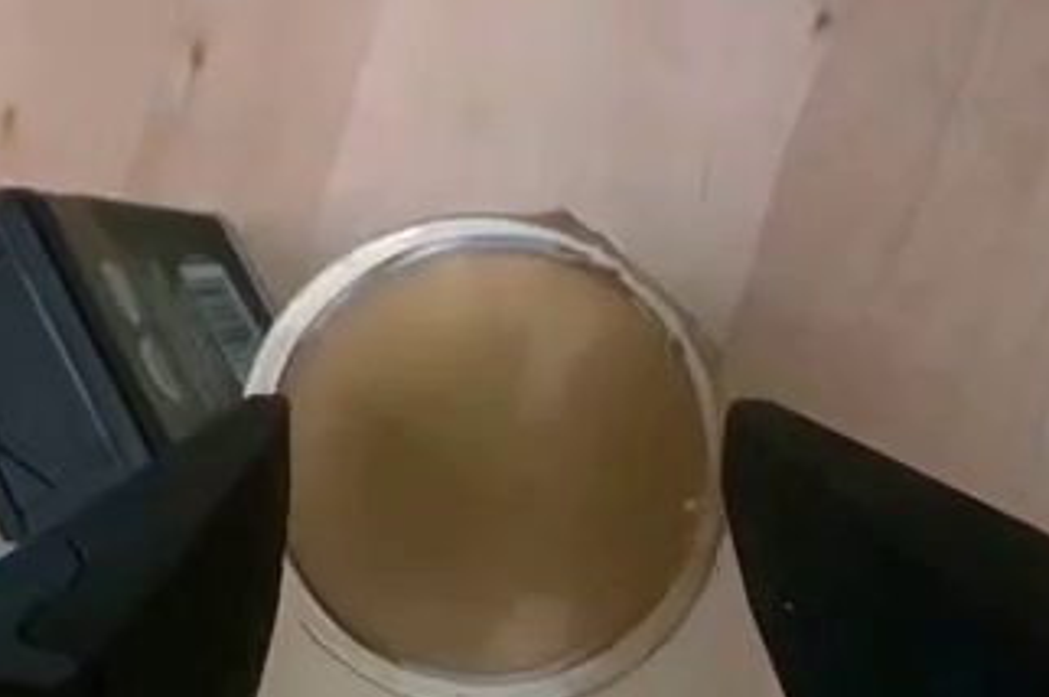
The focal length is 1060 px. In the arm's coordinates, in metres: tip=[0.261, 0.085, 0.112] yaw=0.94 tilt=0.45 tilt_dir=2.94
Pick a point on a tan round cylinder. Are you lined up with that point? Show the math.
Tan round cylinder: pixel (496, 464)
Spot straight below the gripper: (520, 449)
Offset right in the image ≈ -0.003 m
Offset up in the image ≈ -0.002 m
Image right, in the arm's axes = (cos(yaw), sin(yaw)) = (cos(0.94), sin(0.94)) = (0.590, 0.808)
Image up, in the arm's axes = (-sin(yaw), cos(yaw)) = (-0.808, 0.590)
Move = offset right × image right + offset up × image up = -0.003 × (0.590, 0.808) + (-0.002) × (-0.808, 0.590) = (0.000, -0.004) m
New position = tip + move = (0.261, 0.085) + (0.000, -0.004) = (0.261, 0.081) m
Length of the move = √(0.000² + (-0.004)²) = 0.004 m
Lined up (within 0.02 m)? 0.004 < 0.02, so yes
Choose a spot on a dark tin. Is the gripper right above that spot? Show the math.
Dark tin: pixel (66, 346)
Spot straight below the gripper: (520, 449)
Offset right in the image ≈ -0.073 m
Offset up in the image ≈ 0.011 m
Image right, in the arm's axes = (cos(yaw), sin(yaw)) = (cos(0.94), sin(0.94)) = (0.590, 0.808)
Image up, in the arm's axes = (-sin(yaw), cos(yaw)) = (-0.808, 0.590)
Move = offset right × image right + offset up × image up = -0.073 × (0.590, 0.808) + 0.011 × (-0.808, 0.590) = (-0.052, -0.052) m
New position = tip + move = (0.261, 0.085) + (-0.052, -0.052) = (0.209, 0.033) m
Length of the move = √((-0.052)² + (-0.052)²) = 0.074 m
Lined up (within 0.02 m)? 0.074 ≥ 0.02, so no
